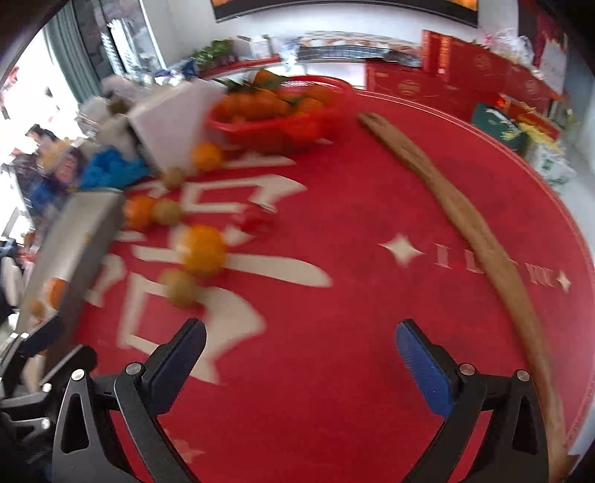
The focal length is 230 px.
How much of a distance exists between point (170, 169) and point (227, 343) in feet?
0.612

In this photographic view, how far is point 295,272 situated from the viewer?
0.149m

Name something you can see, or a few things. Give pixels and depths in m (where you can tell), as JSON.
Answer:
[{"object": "orange", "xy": [203, 250], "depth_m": 0.135}, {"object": "tray", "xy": [80, 238]}, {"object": "green-brown fruit", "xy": [180, 288], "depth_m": 0.129}, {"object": "red tablecloth", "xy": [335, 260], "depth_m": 0.151}]

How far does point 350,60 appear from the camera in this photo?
0.958 m

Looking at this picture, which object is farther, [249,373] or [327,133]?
[327,133]

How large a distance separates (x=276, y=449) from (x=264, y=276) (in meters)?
0.111

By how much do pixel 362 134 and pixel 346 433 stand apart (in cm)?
27.1

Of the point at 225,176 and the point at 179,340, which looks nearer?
the point at 179,340

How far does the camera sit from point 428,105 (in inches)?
35.74

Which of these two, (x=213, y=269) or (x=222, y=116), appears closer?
(x=213, y=269)

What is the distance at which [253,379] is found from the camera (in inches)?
4.58

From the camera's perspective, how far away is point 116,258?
182 mm

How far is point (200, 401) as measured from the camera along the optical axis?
11.0cm

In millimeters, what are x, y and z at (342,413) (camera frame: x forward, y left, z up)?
(100, -23, -86)

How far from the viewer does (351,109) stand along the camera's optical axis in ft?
0.876

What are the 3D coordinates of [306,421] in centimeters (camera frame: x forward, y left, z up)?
(10.1, -0.4, -9.1)

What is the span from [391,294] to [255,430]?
0.116 meters

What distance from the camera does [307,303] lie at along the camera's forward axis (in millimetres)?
137
